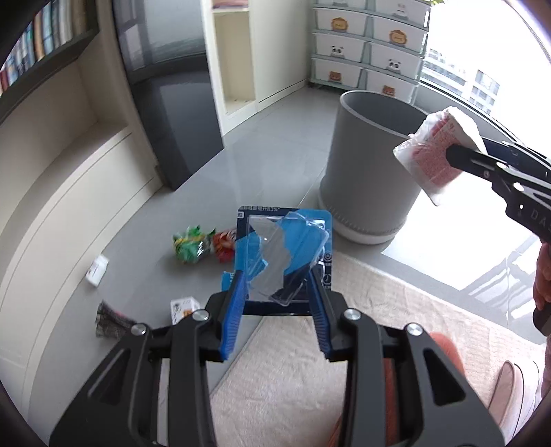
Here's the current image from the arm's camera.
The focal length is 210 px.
### I need the actual distance from the spot at (221, 53) to the spot at (278, 311), not the on-screen one. Answer in centimetres.
99.3 cm.

### how far the spot at (241, 246) from the spot at (349, 99)
Answer in centimetres.
40.2 cm.

### How far does the spot at (411, 261) sit from the spot at (343, 239) (centimetres)?
18.4 cm.

### checking depth order, the spot at (349, 99) or the spot at (221, 53) nearer the camera?
The spot at (349, 99).

### Along the viewing direction, how far away is the spot at (343, 239) (centimetres)?
48.0 cm.

